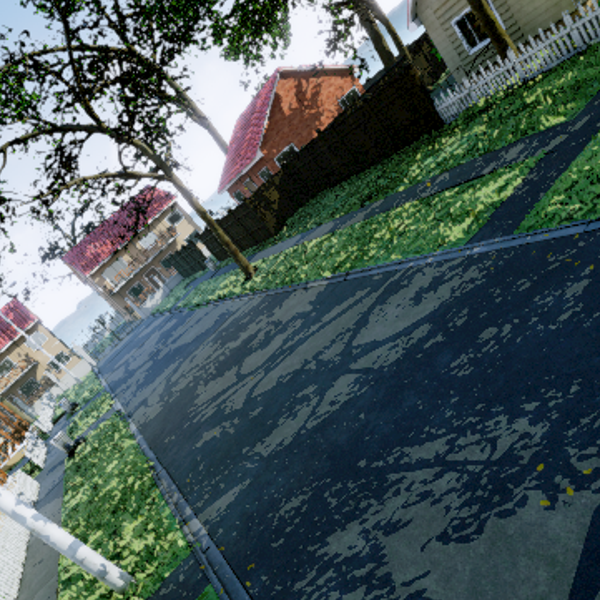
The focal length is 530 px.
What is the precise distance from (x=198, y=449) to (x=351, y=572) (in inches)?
278

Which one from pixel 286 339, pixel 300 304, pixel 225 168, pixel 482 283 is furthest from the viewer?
pixel 225 168

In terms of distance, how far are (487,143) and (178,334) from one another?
18.8 metres

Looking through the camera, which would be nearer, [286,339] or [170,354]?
[286,339]

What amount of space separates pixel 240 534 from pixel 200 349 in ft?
45.1

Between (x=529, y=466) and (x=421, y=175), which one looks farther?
(x=421, y=175)

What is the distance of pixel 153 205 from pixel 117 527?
57.7 m

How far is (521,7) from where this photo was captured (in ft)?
64.1

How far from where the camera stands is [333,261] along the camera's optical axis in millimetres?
16495

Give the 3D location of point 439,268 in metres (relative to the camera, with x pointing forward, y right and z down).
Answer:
(10.19, 2.70, -0.55)

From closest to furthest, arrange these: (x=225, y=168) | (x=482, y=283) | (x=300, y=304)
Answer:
1. (x=482, y=283)
2. (x=300, y=304)
3. (x=225, y=168)

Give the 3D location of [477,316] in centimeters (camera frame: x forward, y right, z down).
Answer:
(759, 261, 27)

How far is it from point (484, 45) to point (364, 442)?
771 inches

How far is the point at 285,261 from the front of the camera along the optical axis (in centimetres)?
2214

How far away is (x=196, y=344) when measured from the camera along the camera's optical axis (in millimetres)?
22074

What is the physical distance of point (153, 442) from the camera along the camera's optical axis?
14.8m

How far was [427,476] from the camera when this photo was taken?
547 centimetres

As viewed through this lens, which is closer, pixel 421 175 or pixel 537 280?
pixel 537 280

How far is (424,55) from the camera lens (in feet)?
114

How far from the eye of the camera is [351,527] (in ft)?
18.6

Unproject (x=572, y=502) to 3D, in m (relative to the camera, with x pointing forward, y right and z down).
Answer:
(3.95, 2.23, 1.65)

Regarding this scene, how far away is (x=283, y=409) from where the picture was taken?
9969mm

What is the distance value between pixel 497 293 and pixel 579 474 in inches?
156
